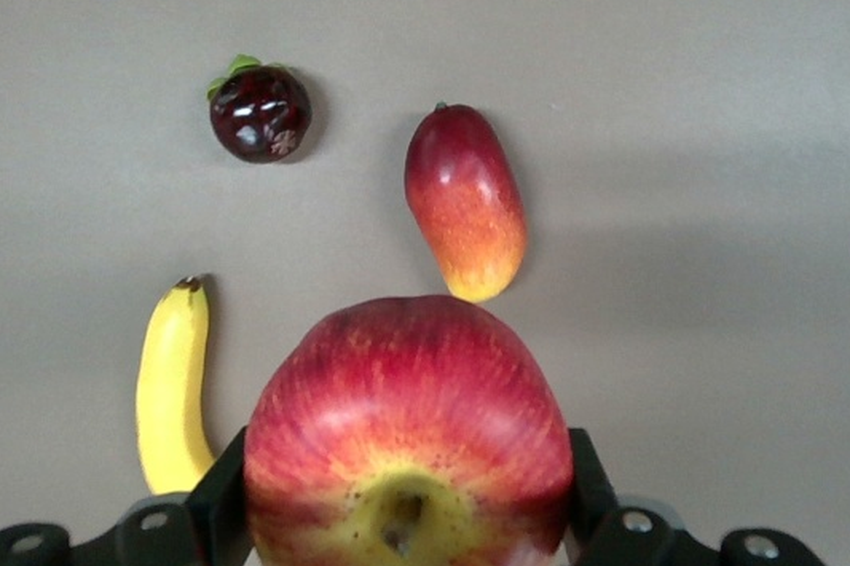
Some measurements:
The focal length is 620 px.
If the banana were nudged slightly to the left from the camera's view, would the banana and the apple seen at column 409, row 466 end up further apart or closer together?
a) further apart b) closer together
a
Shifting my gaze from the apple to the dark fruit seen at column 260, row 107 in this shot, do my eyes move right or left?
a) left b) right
a
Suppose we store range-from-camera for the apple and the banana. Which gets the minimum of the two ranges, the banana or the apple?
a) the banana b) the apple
b
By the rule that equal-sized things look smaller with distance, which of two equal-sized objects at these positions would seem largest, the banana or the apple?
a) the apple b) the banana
a
